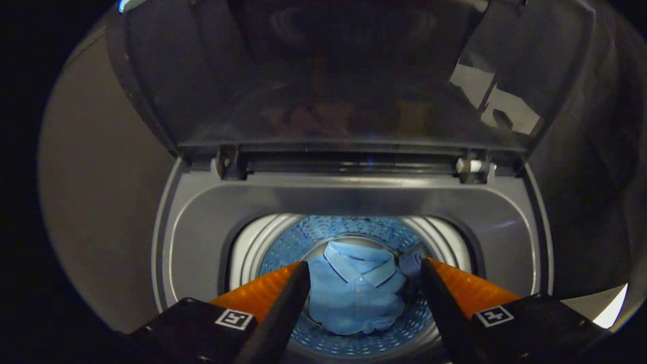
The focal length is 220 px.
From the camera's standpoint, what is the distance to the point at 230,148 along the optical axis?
0.19 m

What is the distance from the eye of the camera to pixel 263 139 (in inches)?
7.21

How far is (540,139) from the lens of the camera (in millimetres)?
138

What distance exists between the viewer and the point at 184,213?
191 mm

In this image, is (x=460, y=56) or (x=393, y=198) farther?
(x=393, y=198)

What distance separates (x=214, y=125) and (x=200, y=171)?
0.07 metres

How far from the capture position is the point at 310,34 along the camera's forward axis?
0.332 ft

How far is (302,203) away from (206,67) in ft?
0.55

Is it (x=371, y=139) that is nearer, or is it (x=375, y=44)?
(x=375, y=44)

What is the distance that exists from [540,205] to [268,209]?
0.28 meters

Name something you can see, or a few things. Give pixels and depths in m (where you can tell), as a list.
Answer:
- perforated metal drum (306, 239): 0.254 m
- buttoned placket (354, 294)
- grey top-loading washing machine (354, 194): 0.199 m

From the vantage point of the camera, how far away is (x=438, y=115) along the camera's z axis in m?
0.14

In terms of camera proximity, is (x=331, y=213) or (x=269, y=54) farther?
(x=331, y=213)

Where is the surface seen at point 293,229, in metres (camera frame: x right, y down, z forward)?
(-0.037, 0.064, 0.262)

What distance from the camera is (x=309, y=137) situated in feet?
0.59

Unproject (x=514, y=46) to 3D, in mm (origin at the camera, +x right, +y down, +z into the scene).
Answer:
(116, -103, 77)

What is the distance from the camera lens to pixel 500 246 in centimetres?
16.6

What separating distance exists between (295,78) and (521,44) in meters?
0.16
